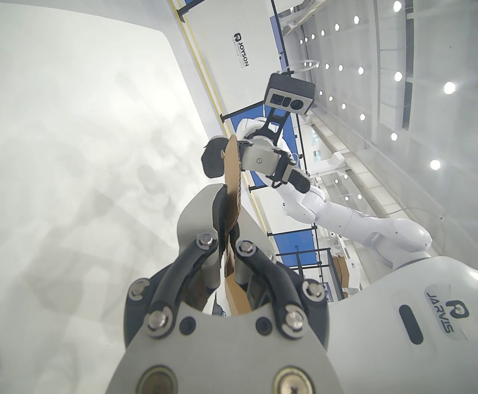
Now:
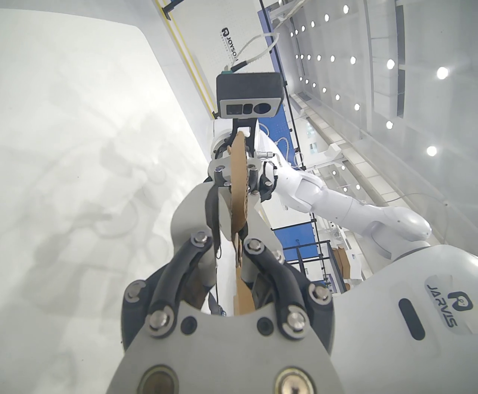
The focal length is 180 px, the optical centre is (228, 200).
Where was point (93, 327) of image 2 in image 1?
[115, 314]
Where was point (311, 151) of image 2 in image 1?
[314, 158]
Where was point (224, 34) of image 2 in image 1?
[237, 39]
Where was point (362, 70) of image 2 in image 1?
[369, 81]
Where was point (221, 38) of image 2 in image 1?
[233, 43]
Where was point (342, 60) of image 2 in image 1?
[350, 70]
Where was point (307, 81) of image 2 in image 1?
hidden
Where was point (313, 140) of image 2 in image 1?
[317, 147]
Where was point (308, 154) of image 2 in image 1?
[311, 161]
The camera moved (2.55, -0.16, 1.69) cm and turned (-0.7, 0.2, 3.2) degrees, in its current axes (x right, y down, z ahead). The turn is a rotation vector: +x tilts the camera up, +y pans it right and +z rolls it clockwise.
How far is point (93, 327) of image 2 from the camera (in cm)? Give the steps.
Match in image 1: (115, 314)
Lens distortion: too large to triangulate
Depth by eye ≈ 19.6 cm
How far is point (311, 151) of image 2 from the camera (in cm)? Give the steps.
Match in image 1: (314, 158)
Lens distortion: small
With the camera's turn undone = (314, 158) rotated by (0.7, -0.2, -3.2) degrees = (311, 151)
Parallax in x = 311 - 311 = 0 px, too small to triangulate
Depth by eye ≈ 580.6 cm
